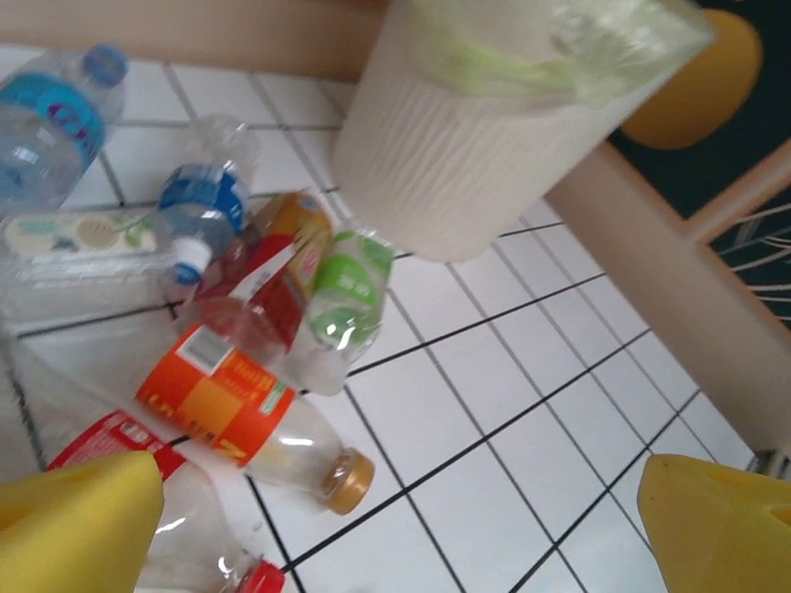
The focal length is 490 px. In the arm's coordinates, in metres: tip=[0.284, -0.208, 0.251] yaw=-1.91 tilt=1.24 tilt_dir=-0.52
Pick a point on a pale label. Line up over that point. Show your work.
Pale label: pixel (74, 235)
Where the gripper would land: below the image
Gap right in the image ≈ -0.128 m
Gap up in the image ≈ 0.187 m
Image right, in the arm's axes = (cos(yaw), sin(yaw)) = (cos(-1.91), sin(-1.91)) = (-0.333, -0.943)
Image up, in the arm's axes = (-sin(yaw), cos(yaw)) = (0.943, -0.333)
Move = gap right * image right + gap up * image up = -0.128 * (-0.333, -0.943) + 0.187 * (0.943, -0.333) = (0.219, 0.058) m
Goal = tip + move = (0.284, -0.208) + (0.219, 0.058) = (0.503, -0.150) m
Length of the move = sqrt(0.219^2 + 0.058^2) = 0.227 m
Already lined up (within 0.02 m)? 0.227 >= 0.02, so no
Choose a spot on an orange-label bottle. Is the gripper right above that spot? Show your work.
Orange-label bottle: pixel (220, 402)
Where the gripper would land: below the image
Gap right in the image ≈ -0.018 m
Gap up in the image ≈ 0.106 m
Image right, in the arm's axes = (cos(yaw), sin(yaw)) = (cos(-1.91), sin(-1.91)) = (-0.333, -0.943)
Image up, in the arm's axes = (-sin(yaw), cos(yaw)) = (0.943, -0.333)
Move = gap right * image right + gap up * image up = -0.018 * (-0.333, -0.943) + 0.106 * (0.943, -0.333) = (0.106, -0.018) m
Goal = tip + move = (0.284, -0.208) + (0.106, -0.018) = (0.390, -0.226) m
Length of the move = sqrt(0.106^2 + (-0.018)^2) = 0.108 m
Lined up (within 0.02 m)? 0.108 >= 0.02, so no
